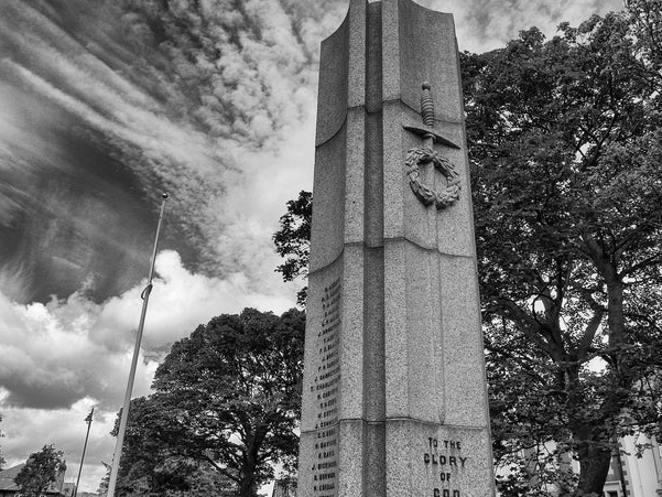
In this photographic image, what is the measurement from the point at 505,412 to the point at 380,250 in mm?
10245

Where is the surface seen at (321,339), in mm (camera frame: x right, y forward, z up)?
(-124, 7181, -1166)

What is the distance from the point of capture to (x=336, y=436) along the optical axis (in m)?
6.12

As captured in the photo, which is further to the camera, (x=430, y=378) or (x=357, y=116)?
(x=357, y=116)

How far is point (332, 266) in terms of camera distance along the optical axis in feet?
23.9

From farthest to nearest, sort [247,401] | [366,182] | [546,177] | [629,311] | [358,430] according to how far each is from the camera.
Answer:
[247,401]
[629,311]
[546,177]
[366,182]
[358,430]

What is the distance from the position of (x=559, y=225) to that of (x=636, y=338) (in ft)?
17.1

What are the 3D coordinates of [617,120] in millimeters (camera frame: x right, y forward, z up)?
(8462, 16597, 3773)

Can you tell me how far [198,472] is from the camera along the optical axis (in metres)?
38.6

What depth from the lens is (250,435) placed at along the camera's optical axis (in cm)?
2902

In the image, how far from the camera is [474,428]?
6.19 meters

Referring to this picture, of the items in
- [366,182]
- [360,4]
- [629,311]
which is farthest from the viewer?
[629,311]

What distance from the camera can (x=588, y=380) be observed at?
47.2 ft

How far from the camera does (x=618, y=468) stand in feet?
127

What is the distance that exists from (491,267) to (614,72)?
20.3ft

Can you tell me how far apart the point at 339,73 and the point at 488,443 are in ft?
18.7

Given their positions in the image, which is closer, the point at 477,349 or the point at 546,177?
the point at 477,349

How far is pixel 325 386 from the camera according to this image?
6.77 metres

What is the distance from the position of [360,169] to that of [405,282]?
66.8 inches

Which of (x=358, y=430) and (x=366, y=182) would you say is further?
(x=366, y=182)

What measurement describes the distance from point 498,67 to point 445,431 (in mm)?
14082

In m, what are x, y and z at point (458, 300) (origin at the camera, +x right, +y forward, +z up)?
(1.58, 6.93, -0.64)

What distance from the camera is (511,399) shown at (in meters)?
14.9
